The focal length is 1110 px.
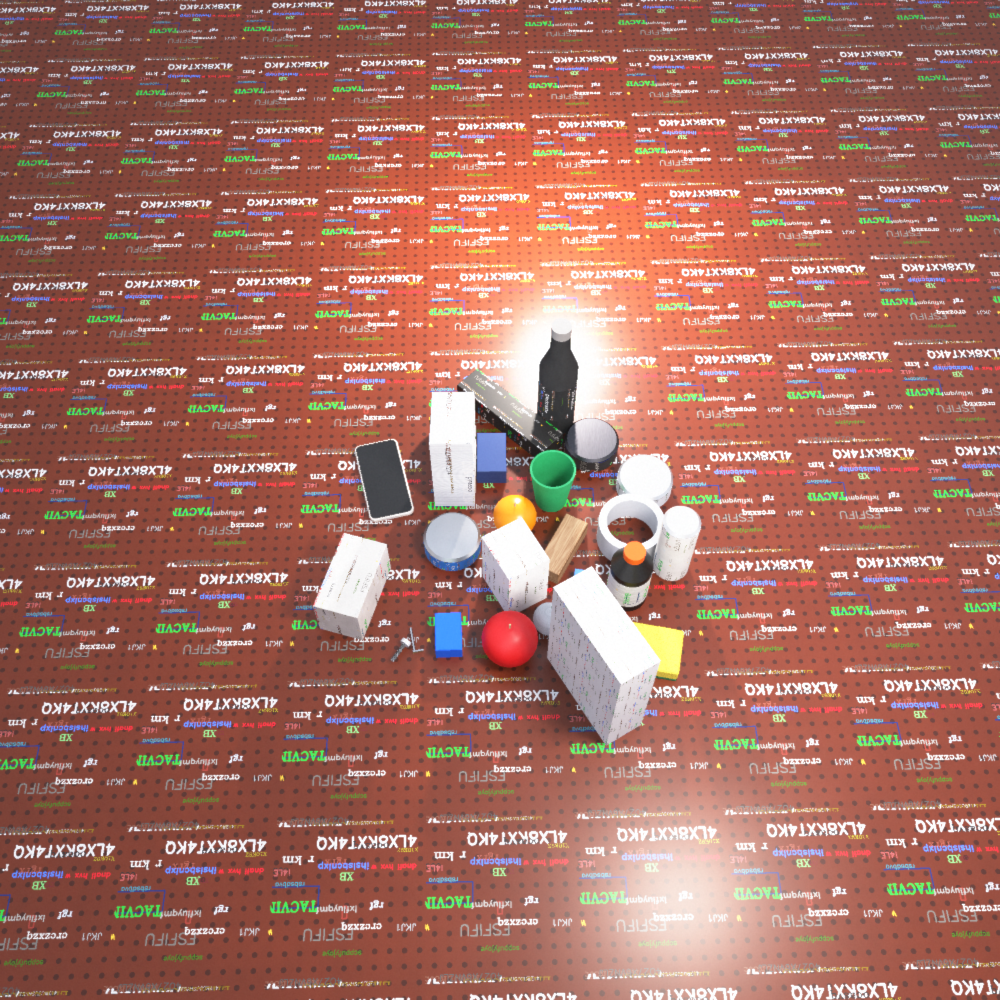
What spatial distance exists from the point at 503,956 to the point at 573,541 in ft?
1.896

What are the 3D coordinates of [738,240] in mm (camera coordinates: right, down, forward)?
(428, -466, 2001)

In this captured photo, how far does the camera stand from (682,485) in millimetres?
1729

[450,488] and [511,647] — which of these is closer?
[511,647]

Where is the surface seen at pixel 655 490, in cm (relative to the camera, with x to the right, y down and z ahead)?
(23.5, -1.4, 168.3)

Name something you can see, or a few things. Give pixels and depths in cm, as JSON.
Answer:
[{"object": "box", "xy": [491, 457], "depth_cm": 171.5}]

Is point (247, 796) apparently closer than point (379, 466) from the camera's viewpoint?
Yes

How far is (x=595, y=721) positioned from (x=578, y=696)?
0.137 ft

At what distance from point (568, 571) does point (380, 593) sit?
0.279 meters

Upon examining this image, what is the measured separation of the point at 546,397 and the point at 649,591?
33.3cm

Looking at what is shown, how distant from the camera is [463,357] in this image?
186.1cm

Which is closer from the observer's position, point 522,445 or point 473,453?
point 473,453

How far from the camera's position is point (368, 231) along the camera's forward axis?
2.013 meters

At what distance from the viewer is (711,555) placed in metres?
1.664

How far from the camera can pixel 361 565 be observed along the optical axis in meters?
1.571

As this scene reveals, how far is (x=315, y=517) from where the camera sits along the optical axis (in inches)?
66.89

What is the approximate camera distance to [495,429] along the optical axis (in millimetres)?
1784

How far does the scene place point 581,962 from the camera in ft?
4.485
